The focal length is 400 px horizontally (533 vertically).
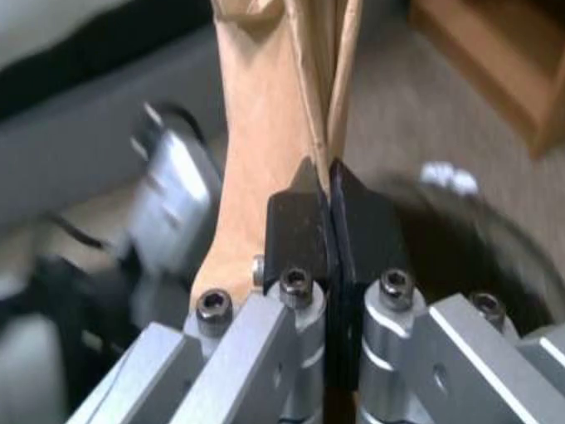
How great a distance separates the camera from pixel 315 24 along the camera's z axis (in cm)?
14.5

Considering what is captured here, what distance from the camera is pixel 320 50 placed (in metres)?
0.145

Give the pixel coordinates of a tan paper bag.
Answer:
(280, 65)

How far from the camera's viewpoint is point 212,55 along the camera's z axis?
69.3 cm

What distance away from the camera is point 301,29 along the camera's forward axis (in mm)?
133

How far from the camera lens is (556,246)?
69.5cm

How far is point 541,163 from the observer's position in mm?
779

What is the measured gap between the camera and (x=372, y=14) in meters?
0.983
